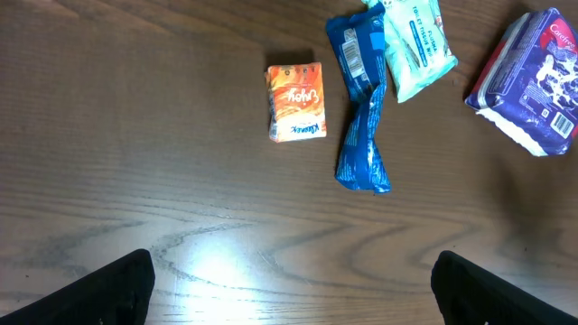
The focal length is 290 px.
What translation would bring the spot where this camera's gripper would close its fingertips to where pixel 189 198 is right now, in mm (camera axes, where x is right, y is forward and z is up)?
(-103, 202, -2)

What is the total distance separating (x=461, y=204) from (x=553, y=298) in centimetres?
25.4

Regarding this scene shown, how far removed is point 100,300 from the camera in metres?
0.073

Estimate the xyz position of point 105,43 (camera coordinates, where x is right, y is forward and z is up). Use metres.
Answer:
(-0.168, 0.261, 0.108)

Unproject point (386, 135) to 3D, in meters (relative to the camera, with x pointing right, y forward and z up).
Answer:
(0.112, 0.347, 0.032)

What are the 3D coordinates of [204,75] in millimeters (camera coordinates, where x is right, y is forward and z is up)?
(-85, 287, 86)

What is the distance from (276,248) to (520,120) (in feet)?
1.017

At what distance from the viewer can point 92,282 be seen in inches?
2.85

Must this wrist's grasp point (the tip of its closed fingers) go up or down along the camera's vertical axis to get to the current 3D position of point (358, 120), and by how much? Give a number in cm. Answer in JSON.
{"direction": "up", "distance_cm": 7.7}

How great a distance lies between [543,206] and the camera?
0.429 meters

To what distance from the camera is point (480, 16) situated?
1.183ft

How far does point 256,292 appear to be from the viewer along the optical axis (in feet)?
1.079

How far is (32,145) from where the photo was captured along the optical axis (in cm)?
25.6

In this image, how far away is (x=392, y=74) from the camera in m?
0.314

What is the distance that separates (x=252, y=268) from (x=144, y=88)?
0.216m

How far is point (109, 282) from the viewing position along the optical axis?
7.7 cm

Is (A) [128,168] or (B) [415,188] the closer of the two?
(A) [128,168]

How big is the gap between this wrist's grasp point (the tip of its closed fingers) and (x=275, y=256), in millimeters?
246

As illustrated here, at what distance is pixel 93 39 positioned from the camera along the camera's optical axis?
25.9cm

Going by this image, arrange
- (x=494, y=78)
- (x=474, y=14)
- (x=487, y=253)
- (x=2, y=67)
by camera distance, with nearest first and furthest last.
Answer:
1. (x=2, y=67)
2. (x=494, y=78)
3. (x=474, y=14)
4. (x=487, y=253)

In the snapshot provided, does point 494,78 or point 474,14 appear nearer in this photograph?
point 494,78

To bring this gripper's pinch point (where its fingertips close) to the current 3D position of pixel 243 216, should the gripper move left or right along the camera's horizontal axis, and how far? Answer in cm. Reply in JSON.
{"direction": "left", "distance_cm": 5.0}

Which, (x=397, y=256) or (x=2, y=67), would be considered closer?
(x=2, y=67)

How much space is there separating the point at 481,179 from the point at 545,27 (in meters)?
0.186

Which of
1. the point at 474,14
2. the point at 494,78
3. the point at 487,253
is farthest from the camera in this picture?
the point at 487,253

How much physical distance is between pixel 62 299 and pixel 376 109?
0.271 meters

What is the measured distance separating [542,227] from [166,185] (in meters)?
0.524
